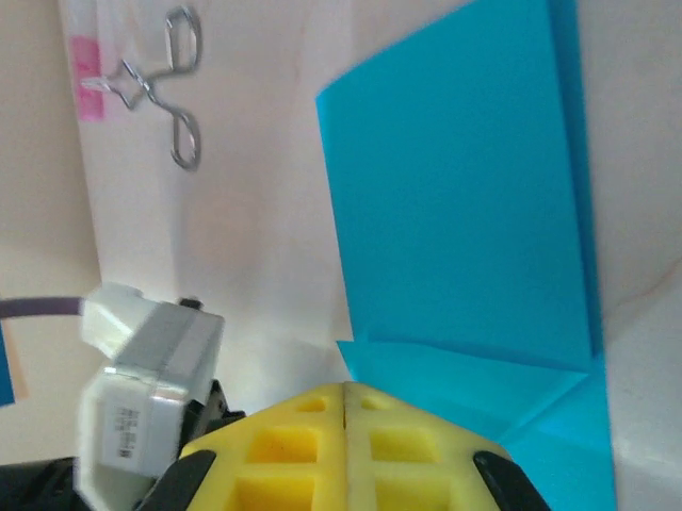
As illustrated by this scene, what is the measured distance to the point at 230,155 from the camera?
10.09 inches

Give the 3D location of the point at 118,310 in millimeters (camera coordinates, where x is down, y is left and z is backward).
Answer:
(19, 78, -147)

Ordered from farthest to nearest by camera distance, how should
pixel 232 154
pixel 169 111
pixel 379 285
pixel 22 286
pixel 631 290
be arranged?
1. pixel 22 286
2. pixel 169 111
3. pixel 232 154
4. pixel 379 285
5. pixel 631 290

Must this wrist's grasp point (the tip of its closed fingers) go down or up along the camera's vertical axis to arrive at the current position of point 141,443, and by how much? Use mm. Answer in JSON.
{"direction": "down", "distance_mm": 22}

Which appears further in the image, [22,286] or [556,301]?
[22,286]

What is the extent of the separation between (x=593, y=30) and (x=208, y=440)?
12.4cm

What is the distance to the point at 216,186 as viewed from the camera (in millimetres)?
277

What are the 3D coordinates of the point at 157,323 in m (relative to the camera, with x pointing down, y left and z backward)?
(0.022, 0.059, -0.135)

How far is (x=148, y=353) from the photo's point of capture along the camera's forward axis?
0.401ft

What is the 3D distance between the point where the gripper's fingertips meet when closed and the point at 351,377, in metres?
0.104

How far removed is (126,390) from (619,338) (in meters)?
0.132

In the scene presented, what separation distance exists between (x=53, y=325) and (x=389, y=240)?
64.4cm

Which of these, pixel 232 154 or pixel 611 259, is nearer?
pixel 611 259

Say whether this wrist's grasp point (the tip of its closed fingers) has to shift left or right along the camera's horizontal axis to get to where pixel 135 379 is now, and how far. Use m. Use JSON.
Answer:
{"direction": "left", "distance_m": 0.058}

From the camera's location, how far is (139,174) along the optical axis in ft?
1.343

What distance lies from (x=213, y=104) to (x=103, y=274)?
457 millimetres

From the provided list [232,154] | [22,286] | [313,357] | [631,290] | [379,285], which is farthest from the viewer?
[22,286]

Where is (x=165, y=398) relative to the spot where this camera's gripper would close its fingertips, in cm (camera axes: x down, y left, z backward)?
(0.6, 5.0, -2.3)

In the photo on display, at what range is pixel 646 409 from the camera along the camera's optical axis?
104 mm

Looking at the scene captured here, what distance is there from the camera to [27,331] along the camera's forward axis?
1.961 feet

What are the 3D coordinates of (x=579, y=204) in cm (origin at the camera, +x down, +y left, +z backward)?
(-1.3, -6.3, -10.9)

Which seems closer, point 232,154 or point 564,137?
point 564,137

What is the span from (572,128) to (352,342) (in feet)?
0.397

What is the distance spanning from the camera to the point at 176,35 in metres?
0.292

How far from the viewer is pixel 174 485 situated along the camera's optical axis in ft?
0.182

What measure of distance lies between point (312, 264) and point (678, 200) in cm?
14.5

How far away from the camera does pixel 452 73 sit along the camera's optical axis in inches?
5.14
